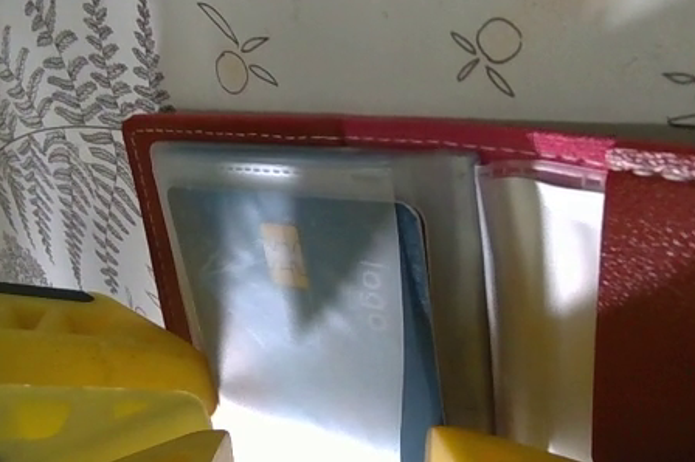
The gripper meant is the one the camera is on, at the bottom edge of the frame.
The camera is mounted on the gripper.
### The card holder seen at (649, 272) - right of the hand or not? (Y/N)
Y

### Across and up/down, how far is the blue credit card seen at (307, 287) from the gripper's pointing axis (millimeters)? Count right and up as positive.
(-4, 21)

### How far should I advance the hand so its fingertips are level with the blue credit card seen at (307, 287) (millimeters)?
15

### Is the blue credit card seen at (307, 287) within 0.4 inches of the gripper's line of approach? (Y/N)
N

